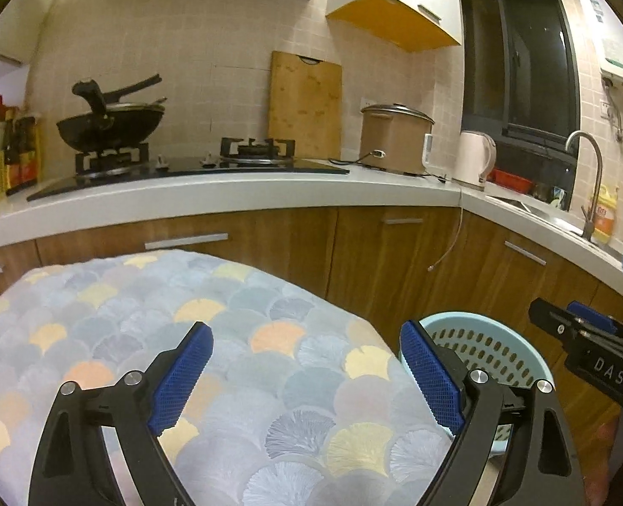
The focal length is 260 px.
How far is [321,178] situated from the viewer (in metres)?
0.480

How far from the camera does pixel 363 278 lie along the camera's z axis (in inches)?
25.40

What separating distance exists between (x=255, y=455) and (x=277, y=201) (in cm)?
37.8

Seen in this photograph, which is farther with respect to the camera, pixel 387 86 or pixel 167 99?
pixel 387 86

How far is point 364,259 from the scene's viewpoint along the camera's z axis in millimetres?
619

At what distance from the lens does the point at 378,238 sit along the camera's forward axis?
611mm

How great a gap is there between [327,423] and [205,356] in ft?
0.395

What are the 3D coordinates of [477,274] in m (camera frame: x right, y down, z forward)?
(0.508, 0.064, 0.679)

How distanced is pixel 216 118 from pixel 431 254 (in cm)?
87.2

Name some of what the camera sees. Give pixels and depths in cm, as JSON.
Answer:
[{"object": "cloth-covered tabletop", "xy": [147, 313], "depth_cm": 24.0}]

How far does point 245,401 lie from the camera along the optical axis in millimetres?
175

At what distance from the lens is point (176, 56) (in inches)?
24.77

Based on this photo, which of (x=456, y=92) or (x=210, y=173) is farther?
(x=456, y=92)

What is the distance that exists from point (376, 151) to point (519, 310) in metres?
0.669

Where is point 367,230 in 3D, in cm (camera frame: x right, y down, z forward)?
(12.7, -5.1, 58.1)

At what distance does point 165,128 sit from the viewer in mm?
737

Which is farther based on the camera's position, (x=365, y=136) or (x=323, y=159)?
(x=323, y=159)

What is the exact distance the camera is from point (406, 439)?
153mm
